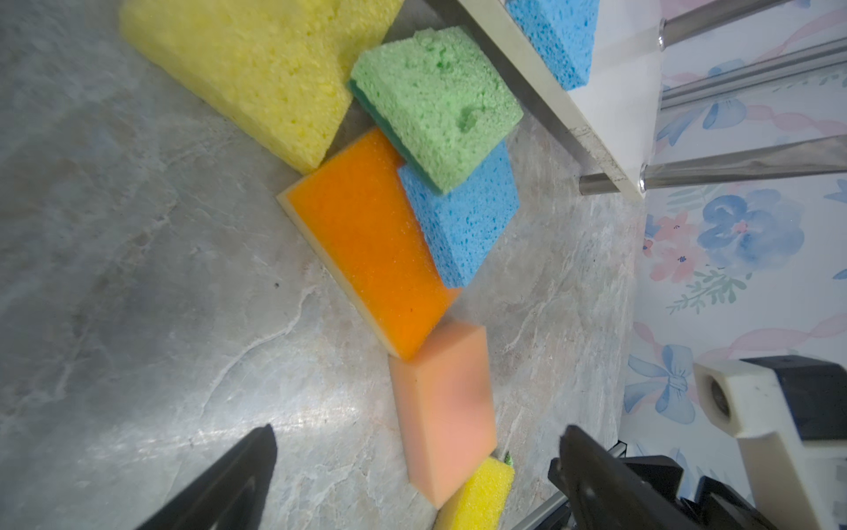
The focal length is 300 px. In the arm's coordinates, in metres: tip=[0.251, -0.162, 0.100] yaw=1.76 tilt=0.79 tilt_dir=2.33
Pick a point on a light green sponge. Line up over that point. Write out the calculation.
Light green sponge: at (428, 83)
Spot straight below the gripper: (305, 362)
Error right in the picture ≈ 0.049 m
Error up in the picture ≈ 0.136 m
Picture right, in the arm's axes = (cos(yaw), sin(yaw)) = (cos(1.76), sin(1.76)) = (-0.188, 0.982)
Picture up, in the arm's axes = (-sin(yaw), cos(yaw)) = (-0.982, -0.188)
Move = error right * picture right + error up * picture up = 0.049 * (-0.188, 0.982) + 0.136 * (-0.982, -0.188) = (-0.143, 0.023) m
New position = tip + move = (0.251, -0.162) + (-0.143, 0.023) = (0.108, -0.139) m
Length of the move = sqrt((-0.143)^2 + 0.023^2) = 0.145 m
Lined up already (within 0.02 m)? 0.145 >= 0.02, so no
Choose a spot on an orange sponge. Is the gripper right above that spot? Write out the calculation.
Orange sponge: at (348, 206)
Spot straight below the gripper: (305, 362)
Error right in the picture ≈ 0.015 m
Error up in the picture ≈ 0.078 m
Picture right, in the arm's axes = (cos(yaw), sin(yaw)) = (cos(1.76), sin(1.76)) = (-0.188, 0.982)
Picture up, in the arm's axes = (-sin(yaw), cos(yaw)) = (-0.982, -0.188)
Move = error right * picture right + error up * picture up = 0.015 * (-0.188, 0.982) + 0.078 * (-0.982, -0.188) = (-0.079, 0.000) m
New position = tip + move = (0.251, -0.162) + (-0.079, 0.000) = (0.172, -0.162) m
Length of the move = sqrt((-0.079)^2 + 0.000^2) = 0.079 m
Lined up (within 0.02 m)? 0.079 >= 0.02, so no
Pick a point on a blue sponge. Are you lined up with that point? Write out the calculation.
Blue sponge: at (463, 219)
Spot straight below the gripper: (305, 362)
Error right in the picture ≈ 0.087 m
Error up in the picture ≈ 0.075 m
Picture right, in the arm's axes = (cos(yaw), sin(yaw)) = (cos(1.76), sin(1.76)) = (-0.188, 0.982)
Picture up, in the arm's axes = (-sin(yaw), cos(yaw)) = (-0.982, -0.188)
Move = error right * picture right + error up * picture up = 0.087 * (-0.188, 0.982) + 0.075 * (-0.982, -0.188) = (-0.090, 0.071) m
New position = tip + move = (0.251, -0.162) + (-0.090, 0.071) = (0.161, -0.091) m
Length of the move = sqrt((-0.090)^2 + 0.071^2) = 0.115 m
Lined up (within 0.02 m)? 0.115 >= 0.02, so no
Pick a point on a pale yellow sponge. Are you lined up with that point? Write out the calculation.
Pale yellow sponge: at (266, 58)
Spot straight below the gripper: (305, 362)
Error right in the picture ≈ -0.020 m
Error up in the picture ≈ 0.132 m
Picture right, in the arm's axes = (cos(yaw), sin(yaw)) = (cos(1.76), sin(1.76)) = (-0.188, 0.982)
Picture up, in the arm's axes = (-sin(yaw), cos(yaw)) = (-0.982, -0.188)
Move = error right * picture right + error up * picture up = -0.020 * (-0.188, 0.982) + 0.132 * (-0.982, -0.188) = (-0.126, -0.044) m
New position = tip + move = (0.251, -0.162) + (-0.126, -0.044) = (0.125, -0.206) m
Length of the move = sqrt((-0.126)^2 + (-0.044)^2) = 0.133 m
Lined up (within 0.02 m)? 0.133 >= 0.02, so no
